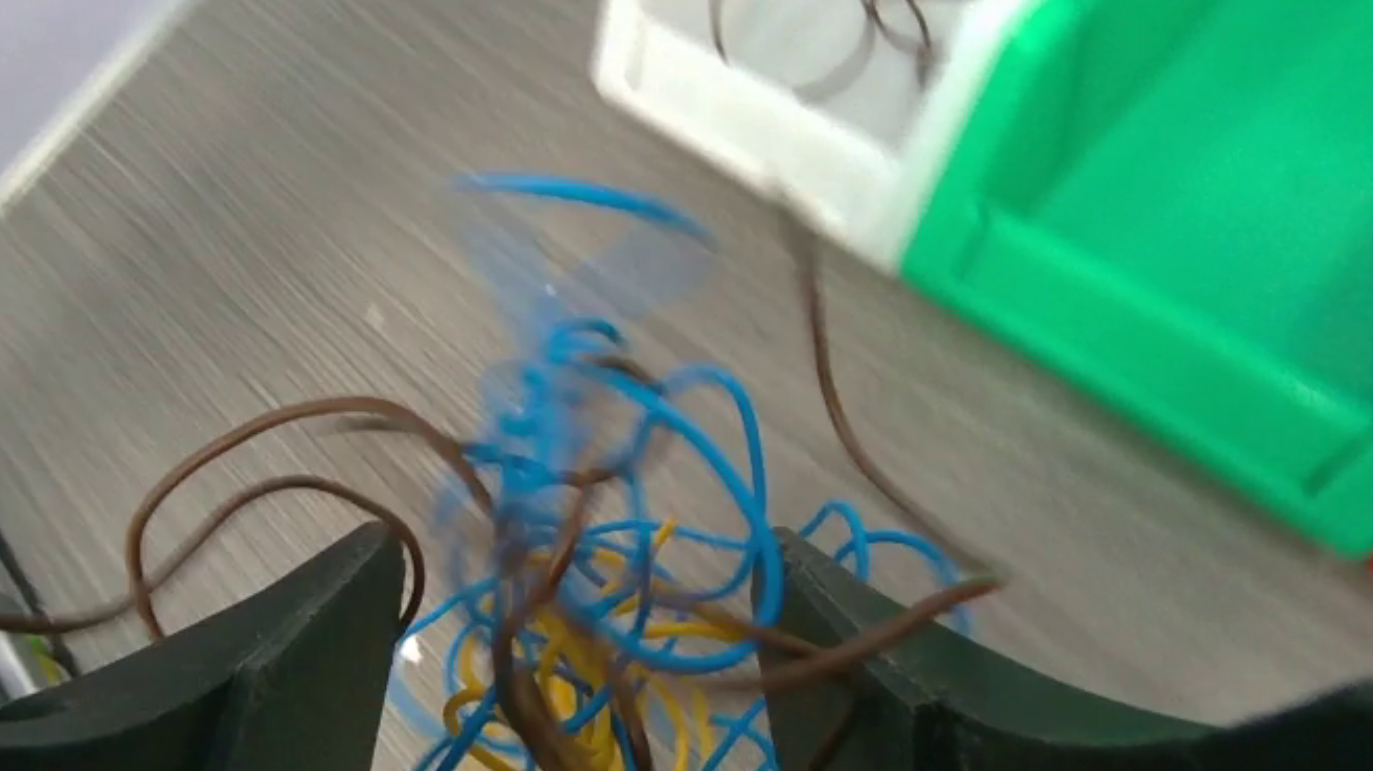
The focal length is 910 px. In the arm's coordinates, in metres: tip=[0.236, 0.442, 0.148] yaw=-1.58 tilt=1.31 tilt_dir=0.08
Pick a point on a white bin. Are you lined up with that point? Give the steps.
White bin: at (719, 101)
Spot straight below the gripper: (718, 669)
Offset right in the image ≈ 0.022 m
Offset up in the image ≈ 0.154 m
Image right, in the arm's axes = (cos(yaw), sin(yaw)) = (cos(-1.58), sin(-1.58)) = (-0.009, -1.000)
Image up, in the arm's axes = (-sin(yaw), cos(yaw)) = (1.000, -0.009)
Move = offset right · image right + offset up · image up = 0.022 · (-0.009, -1.000) + 0.154 · (1.000, -0.009) = (0.154, -0.023) m
Target = tip + move = (0.236, 0.442) + (0.154, -0.023) = (0.390, 0.419) m
Length of the move = √(0.154² + (-0.023)²) = 0.156 m
Lined up (within 0.02 m)? 0.156 ≥ 0.02, so no
